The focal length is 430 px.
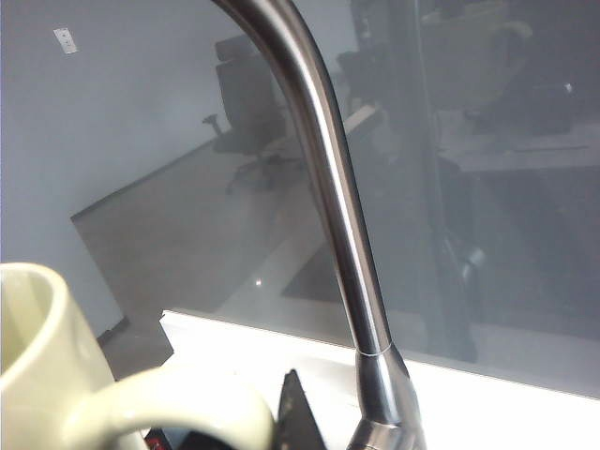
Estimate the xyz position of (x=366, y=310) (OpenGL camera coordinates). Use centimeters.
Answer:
(3.7, -5.3, -26.1)

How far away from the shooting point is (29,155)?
501 millimetres

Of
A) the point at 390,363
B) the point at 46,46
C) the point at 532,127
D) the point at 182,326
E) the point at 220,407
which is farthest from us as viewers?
the point at 182,326

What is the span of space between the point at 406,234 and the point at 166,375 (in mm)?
248

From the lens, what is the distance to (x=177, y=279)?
1.585ft

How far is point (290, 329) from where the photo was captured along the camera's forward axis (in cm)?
43.3

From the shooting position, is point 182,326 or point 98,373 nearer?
point 98,373

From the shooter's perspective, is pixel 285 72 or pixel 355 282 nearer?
pixel 285 72

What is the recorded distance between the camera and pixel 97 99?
0.396 meters

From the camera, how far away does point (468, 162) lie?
259 millimetres

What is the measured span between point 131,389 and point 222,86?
0.274m

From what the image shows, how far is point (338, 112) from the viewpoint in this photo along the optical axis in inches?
8.64

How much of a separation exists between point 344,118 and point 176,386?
233mm

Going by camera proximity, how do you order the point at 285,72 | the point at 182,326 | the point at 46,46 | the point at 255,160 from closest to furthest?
the point at 285,72, the point at 255,160, the point at 46,46, the point at 182,326

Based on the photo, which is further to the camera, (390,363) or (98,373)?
(390,363)

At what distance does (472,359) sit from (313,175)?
0.698 feet

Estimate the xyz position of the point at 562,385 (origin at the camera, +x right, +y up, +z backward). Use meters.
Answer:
(0.184, -0.116, -0.307)

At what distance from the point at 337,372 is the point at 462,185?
0.719 ft

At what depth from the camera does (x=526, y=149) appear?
240mm

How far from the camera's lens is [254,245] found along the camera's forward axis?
392 millimetres

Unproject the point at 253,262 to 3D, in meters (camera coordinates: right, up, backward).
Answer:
(-0.049, -0.038, -0.407)

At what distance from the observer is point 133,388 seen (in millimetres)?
81

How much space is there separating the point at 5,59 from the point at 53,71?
8.0 centimetres
